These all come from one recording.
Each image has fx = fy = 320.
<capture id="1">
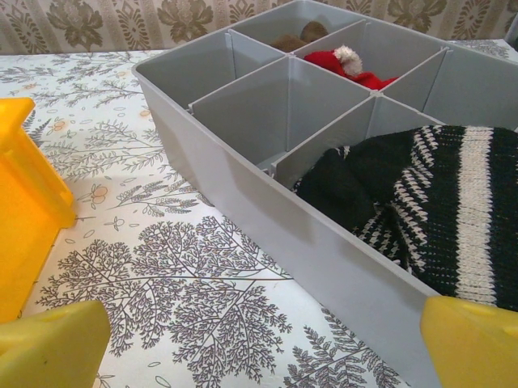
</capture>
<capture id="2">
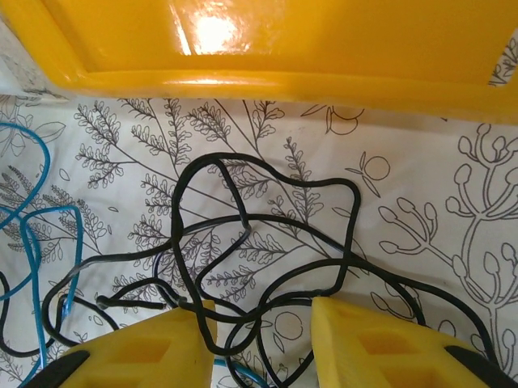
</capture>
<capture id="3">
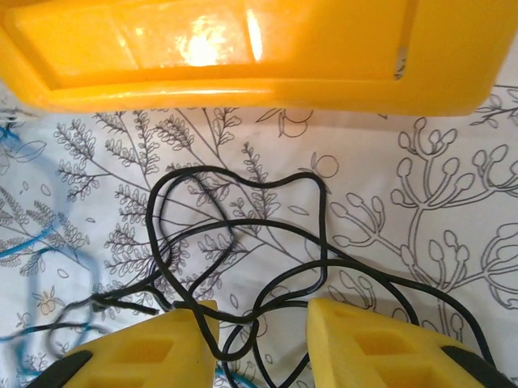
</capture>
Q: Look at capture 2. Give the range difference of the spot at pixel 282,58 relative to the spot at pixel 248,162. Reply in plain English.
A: Roughly -41mm.
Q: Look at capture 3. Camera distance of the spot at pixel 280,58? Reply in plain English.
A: Around 62mm.
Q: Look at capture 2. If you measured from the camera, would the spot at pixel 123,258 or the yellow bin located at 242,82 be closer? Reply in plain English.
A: The closer one is the yellow bin located at 242,82.
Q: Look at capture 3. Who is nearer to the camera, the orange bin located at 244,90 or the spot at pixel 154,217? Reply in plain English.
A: Closer: the orange bin located at 244,90
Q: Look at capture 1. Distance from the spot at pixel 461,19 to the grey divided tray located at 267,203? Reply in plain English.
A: roughly 415mm
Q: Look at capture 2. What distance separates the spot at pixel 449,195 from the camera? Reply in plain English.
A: 83mm.
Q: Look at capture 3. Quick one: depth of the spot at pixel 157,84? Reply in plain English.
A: Maybe 75mm.
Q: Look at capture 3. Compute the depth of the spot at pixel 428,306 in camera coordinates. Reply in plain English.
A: It's about 84mm away.
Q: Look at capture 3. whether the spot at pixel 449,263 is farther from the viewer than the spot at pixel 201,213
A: No
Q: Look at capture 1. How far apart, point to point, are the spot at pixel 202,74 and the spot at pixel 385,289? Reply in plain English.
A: ~184mm
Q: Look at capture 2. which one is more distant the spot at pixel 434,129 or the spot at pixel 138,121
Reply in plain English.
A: Looks like the spot at pixel 138,121.
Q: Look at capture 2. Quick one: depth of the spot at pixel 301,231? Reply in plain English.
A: It's roughly 97mm from the lens.
